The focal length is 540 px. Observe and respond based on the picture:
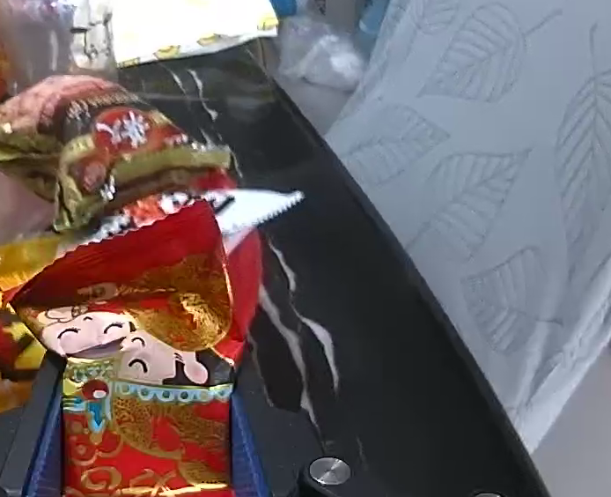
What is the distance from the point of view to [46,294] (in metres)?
0.105

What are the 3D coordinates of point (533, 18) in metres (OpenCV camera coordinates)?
(0.225, -0.202, 0.444)

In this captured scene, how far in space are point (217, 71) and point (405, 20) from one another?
0.874 feet

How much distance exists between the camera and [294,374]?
0.227 meters

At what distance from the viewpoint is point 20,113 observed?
0.598ft

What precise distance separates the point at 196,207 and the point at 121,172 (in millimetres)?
87

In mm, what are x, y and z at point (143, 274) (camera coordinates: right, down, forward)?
(-34, 6, 110)

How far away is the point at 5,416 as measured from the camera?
0.270ft

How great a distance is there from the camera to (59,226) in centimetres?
16.8

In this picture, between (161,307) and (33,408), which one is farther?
(161,307)

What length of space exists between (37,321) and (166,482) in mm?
43

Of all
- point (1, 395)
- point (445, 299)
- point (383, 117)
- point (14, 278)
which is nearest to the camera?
point (1, 395)

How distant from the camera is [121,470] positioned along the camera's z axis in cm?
9.3

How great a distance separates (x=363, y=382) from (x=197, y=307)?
0.436 ft

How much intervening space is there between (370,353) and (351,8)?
197.3 cm

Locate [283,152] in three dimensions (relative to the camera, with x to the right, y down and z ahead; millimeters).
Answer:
(-13, -60, 342)

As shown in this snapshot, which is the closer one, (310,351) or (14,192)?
(14,192)

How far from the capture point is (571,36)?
0.415 m

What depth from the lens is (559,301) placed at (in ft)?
1.408

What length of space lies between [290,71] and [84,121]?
5.583 ft

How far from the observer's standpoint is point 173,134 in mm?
202

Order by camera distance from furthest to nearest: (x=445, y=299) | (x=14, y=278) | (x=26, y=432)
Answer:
(x=445, y=299) → (x=14, y=278) → (x=26, y=432)

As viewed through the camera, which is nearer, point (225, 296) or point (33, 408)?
point (33, 408)
